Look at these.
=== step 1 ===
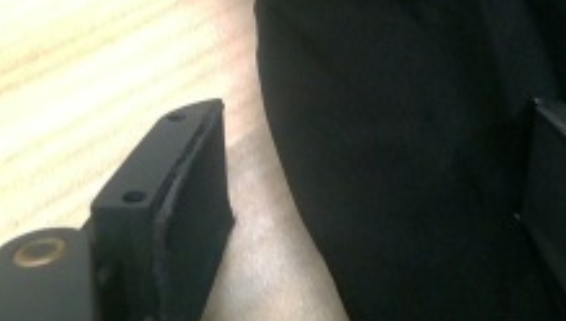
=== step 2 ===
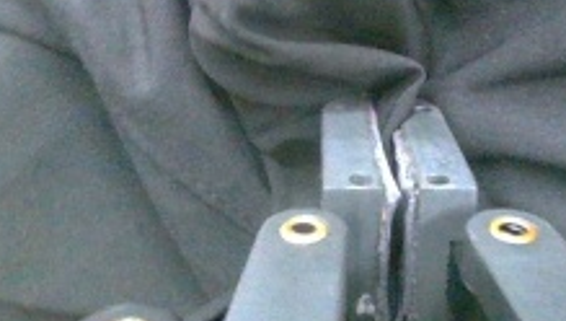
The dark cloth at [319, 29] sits 9.8 centimetres from the camera.
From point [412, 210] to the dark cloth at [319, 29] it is 3.8 centimetres.
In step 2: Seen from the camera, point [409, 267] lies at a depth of 8.0 centimetres.
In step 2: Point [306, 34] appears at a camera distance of 9.9 centimetres.
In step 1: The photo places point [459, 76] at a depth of 9.7 centimetres.
